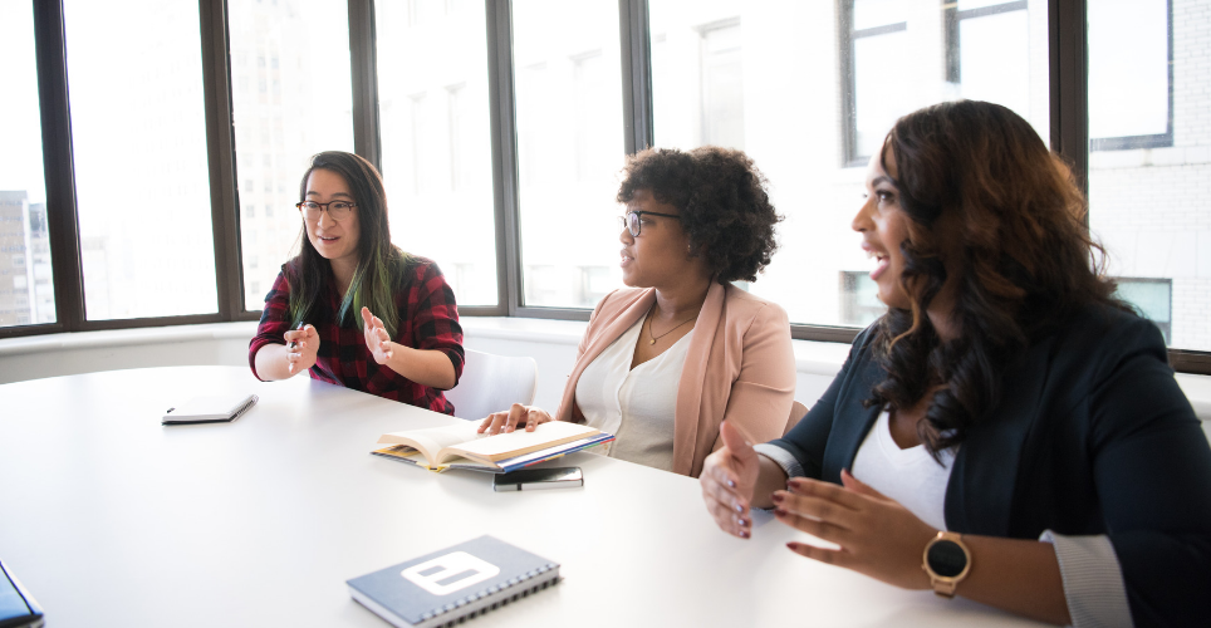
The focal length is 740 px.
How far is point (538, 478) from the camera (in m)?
1.300
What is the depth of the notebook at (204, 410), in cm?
190.2
